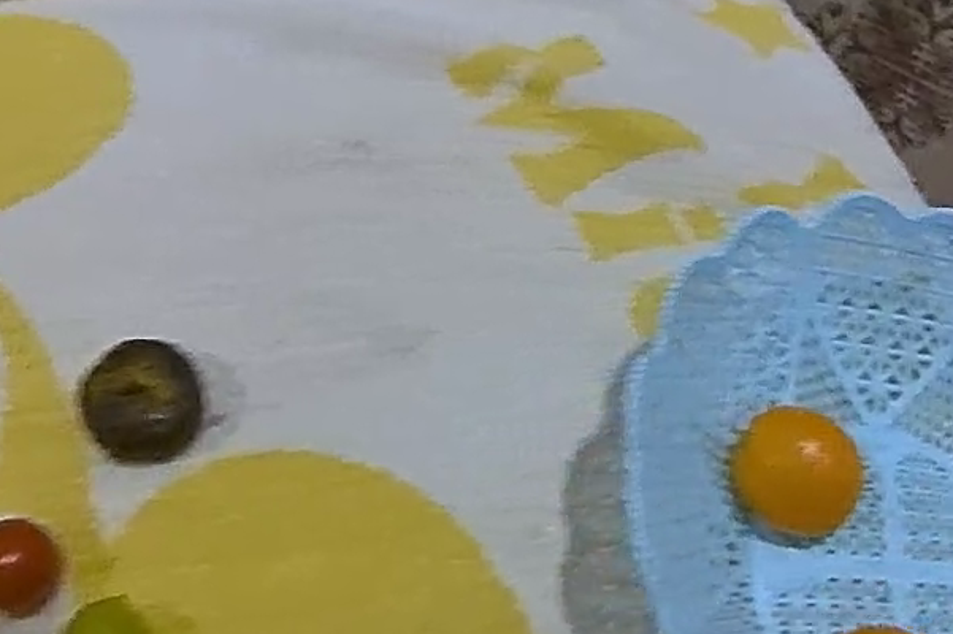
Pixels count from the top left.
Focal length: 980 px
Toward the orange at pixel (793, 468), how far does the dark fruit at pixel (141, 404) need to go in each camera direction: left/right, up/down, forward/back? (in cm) 18.9 centimetres right, 1.9 centimetres down, 2.9 centimetres back
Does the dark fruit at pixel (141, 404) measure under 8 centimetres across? yes
